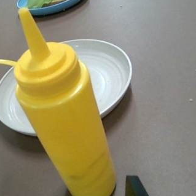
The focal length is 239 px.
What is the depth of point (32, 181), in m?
0.25
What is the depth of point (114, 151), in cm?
25.3
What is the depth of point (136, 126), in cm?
27.0
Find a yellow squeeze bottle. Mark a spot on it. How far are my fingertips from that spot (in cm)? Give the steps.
Where the fingertips would meet: pixel (58, 180), depth ≈ 16.4 cm
Yellow squeeze bottle: pixel (64, 123), depth ≈ 13.8 cm
Ahead = object depth - fingertip depth = 13.8 - 16.4 = -2.6 cm
Right of the fingertips ≈ 0.5 cm
Down from the fingertips ≈ -4.3 cm
Straight-line distance = √(ahead² + right² + down²) = √((-2.6)² + 0.5² + (-4.3)²) = 5.0 cm
